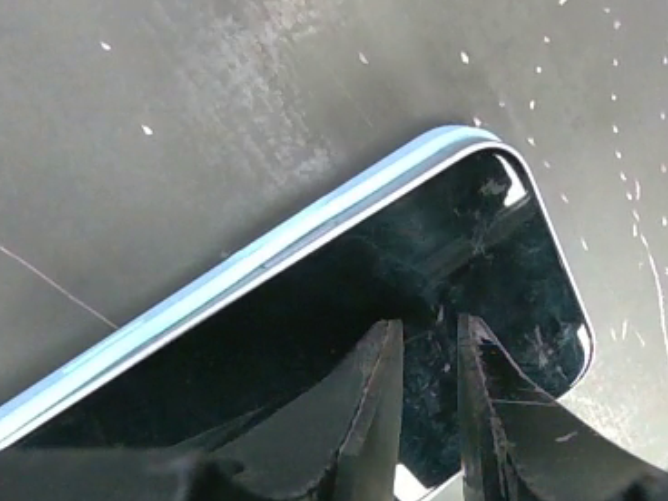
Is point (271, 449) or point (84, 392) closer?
point (271, 449)

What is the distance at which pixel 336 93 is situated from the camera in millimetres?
152

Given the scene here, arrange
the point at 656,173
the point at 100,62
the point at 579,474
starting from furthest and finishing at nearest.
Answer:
the point at 656,173
the point at 100,62
the point at 579,474

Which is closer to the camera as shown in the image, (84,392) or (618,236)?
(84,392)

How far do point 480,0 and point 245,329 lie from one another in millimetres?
90

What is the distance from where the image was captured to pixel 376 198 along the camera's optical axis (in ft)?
0.480

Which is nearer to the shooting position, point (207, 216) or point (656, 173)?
point (207, 216)

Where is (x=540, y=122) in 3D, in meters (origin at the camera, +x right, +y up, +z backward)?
(0.051, 0.032, -0.172)

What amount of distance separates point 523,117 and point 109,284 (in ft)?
0.332

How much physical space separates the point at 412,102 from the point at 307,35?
2.8 cm

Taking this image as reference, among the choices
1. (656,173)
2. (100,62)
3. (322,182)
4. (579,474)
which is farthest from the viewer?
(656,173)

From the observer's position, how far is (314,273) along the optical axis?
14.5 cm

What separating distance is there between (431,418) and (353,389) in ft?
0.226

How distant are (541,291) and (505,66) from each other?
2.13 inches

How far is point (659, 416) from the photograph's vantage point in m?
0.213

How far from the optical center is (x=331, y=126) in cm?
15.3

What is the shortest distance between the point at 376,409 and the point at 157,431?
0.213 ft

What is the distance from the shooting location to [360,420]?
9.1 cm

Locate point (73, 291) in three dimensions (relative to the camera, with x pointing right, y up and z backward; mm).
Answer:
(-50, -8, -144)

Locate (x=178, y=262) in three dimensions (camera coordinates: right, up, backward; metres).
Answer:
(-0.031, -0.002, -0.149)

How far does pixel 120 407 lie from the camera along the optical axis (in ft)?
0.460

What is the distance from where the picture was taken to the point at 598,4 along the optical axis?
0.169m

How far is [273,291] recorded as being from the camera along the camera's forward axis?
0.471 ft
